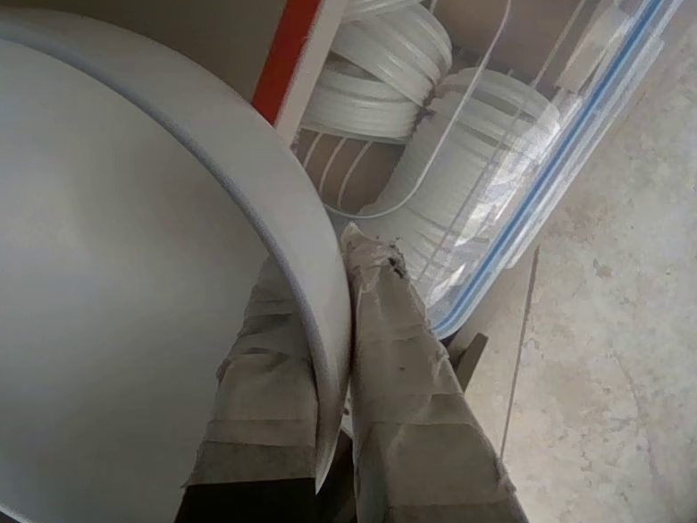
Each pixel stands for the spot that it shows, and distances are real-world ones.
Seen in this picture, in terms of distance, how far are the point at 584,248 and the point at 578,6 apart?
354mm

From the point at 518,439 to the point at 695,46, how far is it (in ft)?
1.461

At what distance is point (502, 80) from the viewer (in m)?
0.350

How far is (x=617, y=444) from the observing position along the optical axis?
671mm

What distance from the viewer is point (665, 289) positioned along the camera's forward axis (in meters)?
0.611

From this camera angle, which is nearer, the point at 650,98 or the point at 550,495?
the point at 650,98

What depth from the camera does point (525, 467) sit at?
2.362ft

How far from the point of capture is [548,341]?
0.670 metres

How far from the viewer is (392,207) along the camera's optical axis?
1.274ft

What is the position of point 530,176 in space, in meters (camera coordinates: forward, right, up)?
(0.348, 0.102, 0.048)

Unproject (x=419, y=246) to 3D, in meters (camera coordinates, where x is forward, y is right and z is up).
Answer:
(0.389, 0.045, 0.010)

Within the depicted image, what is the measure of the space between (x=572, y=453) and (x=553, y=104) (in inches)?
19.37

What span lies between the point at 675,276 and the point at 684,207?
68 millimetres

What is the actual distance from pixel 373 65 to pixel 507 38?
0.248ft

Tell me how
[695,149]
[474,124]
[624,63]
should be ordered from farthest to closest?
1. [695,149]
2. [474,124]
3. [624,63]

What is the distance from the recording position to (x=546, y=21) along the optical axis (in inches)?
12.93

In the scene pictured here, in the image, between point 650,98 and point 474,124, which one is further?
point 650,98

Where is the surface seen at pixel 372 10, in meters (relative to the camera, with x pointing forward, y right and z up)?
(0.349, 0.013, 0.147)

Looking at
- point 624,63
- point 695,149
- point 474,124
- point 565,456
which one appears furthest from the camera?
point 565,456

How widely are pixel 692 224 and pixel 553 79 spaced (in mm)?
335

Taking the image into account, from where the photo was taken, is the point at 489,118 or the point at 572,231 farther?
the point at 572,231

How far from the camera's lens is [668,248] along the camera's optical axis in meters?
0.600

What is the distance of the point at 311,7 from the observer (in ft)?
0.527
